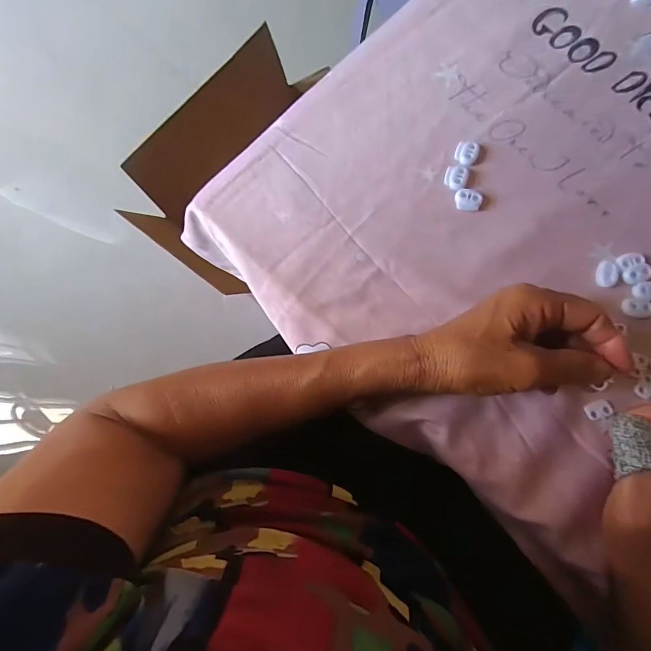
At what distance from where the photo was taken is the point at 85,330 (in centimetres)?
221.5

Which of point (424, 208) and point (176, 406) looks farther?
point (424, 208)

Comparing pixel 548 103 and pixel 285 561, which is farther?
pixel 548 103

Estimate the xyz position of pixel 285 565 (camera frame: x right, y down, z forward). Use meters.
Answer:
(-0.019, 0.114, 0.184)

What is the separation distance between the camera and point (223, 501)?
24.2 centimetres

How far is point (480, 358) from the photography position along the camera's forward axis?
23.1 cm

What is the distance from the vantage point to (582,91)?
346mm

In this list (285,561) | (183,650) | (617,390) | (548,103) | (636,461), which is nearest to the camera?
(183,650)

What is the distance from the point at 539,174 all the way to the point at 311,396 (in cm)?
27.3

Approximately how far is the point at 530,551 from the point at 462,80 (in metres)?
0.403

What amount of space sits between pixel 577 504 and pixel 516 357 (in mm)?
131

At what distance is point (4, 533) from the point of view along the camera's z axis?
0.151 metres

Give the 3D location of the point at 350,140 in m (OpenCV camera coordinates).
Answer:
(0.022, -0.166, 0.346)

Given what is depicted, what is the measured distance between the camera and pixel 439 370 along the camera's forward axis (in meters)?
0.241

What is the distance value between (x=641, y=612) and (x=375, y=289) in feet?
0.854

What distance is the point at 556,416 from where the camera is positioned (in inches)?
11.28

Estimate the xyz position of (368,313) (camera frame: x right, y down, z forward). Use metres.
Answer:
(0.035, -0.009, 0.312)

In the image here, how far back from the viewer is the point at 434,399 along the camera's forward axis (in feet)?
0.965

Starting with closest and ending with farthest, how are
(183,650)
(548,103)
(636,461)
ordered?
(183,650) → (636,461) → (548,103)

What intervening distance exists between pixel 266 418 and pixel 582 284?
267mm

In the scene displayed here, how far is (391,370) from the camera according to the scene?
247 millimetres

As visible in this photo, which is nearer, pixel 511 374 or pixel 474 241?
pixel 511 374

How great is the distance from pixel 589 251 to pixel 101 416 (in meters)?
0.386
